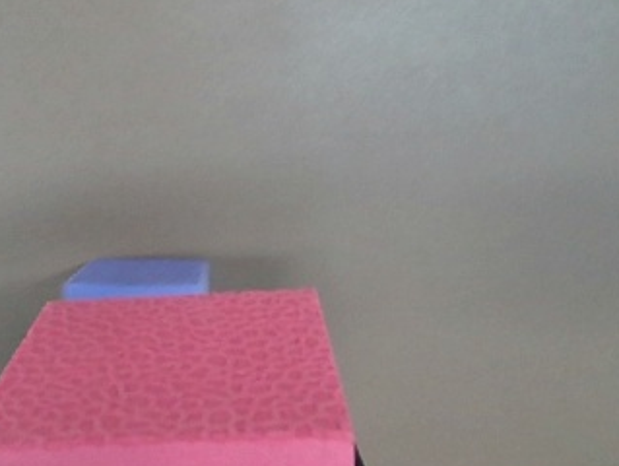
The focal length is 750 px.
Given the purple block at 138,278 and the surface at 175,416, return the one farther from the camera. the purple block at 138,278
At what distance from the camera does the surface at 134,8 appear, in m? around 0.347 metres
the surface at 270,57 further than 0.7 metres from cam no
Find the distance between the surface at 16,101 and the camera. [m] around 0.350 metres
